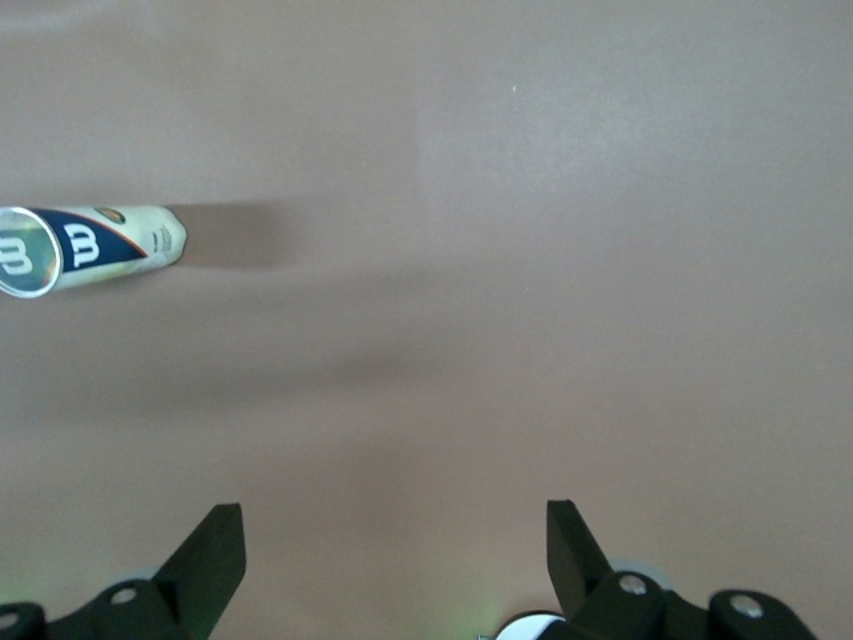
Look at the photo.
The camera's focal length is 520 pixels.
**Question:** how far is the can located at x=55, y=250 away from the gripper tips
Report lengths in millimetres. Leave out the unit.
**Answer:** 433

